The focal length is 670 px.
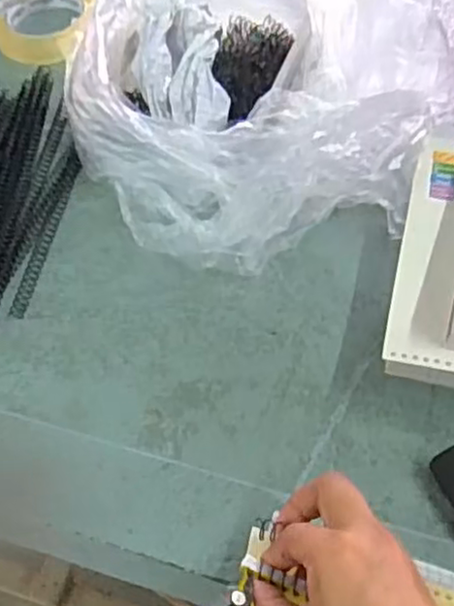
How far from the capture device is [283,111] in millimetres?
531

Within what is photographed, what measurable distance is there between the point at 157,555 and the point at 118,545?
2.6cm

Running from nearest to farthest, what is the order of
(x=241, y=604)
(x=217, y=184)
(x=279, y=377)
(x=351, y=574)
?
(x=351, y=574), (x=241, y=604), (x=279, y=377), (x=217, y=184)

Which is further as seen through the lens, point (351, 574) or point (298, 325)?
point (298, 325)

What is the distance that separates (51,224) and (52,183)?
1.81 inches

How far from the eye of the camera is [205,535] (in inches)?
15.82

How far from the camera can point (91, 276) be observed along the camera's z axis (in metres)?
0.53

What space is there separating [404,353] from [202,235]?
0.599 ft

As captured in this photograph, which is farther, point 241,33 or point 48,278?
point 241,33

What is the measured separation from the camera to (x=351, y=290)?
0.51 m

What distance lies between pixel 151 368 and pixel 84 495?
0.341ft

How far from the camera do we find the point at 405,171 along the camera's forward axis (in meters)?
0.49

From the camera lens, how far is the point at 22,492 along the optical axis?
42.5 cm

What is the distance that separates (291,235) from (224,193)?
2.39 inches

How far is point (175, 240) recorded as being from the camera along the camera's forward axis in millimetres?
532

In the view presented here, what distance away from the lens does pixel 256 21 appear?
0.69m

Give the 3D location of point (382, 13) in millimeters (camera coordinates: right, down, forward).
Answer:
(121, -221, 578)

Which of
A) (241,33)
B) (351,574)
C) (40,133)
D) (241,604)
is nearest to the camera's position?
(351,574)

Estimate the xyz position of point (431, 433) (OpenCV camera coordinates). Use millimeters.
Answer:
(134, 87, 436)

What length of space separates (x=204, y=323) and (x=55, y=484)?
159mm

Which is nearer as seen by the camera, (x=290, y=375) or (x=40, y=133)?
(x=290, y=375)

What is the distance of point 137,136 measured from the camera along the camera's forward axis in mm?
520

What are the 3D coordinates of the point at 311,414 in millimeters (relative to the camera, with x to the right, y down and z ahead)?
(57, 76, 450)
